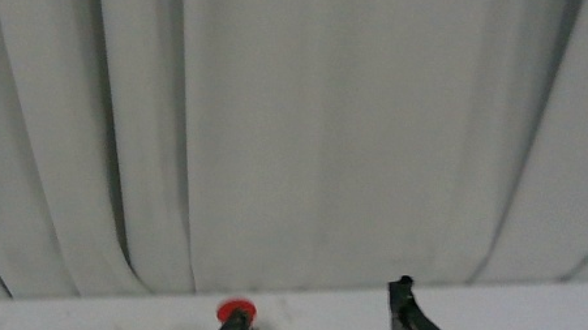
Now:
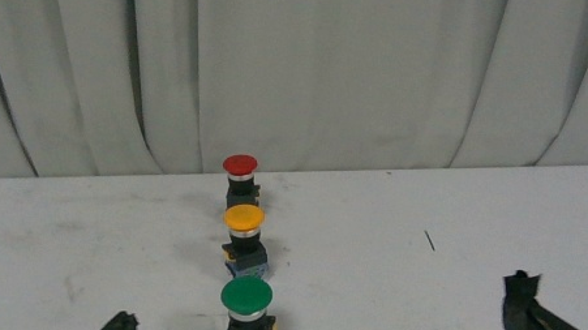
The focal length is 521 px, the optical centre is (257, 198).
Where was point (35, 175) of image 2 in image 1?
[9, 297]
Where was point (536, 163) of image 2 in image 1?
[570, 279]
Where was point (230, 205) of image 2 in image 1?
out of view
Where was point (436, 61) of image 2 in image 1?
[459, 183]
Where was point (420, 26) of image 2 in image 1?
[442, 148]
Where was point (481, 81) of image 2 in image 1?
[510, 201]
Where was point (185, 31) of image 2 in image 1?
[172, 156]
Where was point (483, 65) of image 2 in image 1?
[512, 185]
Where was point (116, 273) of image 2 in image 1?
out of view
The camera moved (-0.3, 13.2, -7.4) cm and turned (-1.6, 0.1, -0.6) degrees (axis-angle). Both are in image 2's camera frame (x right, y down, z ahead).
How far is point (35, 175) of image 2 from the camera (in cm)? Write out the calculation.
In image 1: (9, 297)
Lens distortion: small
With the camera's turn undone = (9, 297) rotated by (1.6, -0.1, 0.6) degrees = (8, 279)
Shift in y = 279 - 175 = 104 px
Pixels from centre = 279 - 198 = 81 px
Depth = (focal length × move down - pixels from centre × move ahead) / shift = (521 × 13.2 - 81 × (-7.4)) / 104 = (6877.2 - (-599.4)) / 104 = 7476.6 / 104 = 71.9 cm
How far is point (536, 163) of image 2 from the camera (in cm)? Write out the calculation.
In image 1: (570, 279)
Lens distortion: small
With the camera's turn undone = (570, 279) rotated by (1.6, -0.1, 0.6) degrees = (567, 267)
Shift in y = 267 - 163 = 104 px
Pixels from centre = 267 - 198 = 69 px
Depth = (focal length × move down - pixels from centre × move ahead) / shift = (521 × 13.2 - 69 × (-7.4)) / 104 = (6877.2 - (-510.6)) / 104 = 7387.8 / 104 = 71.0 cm
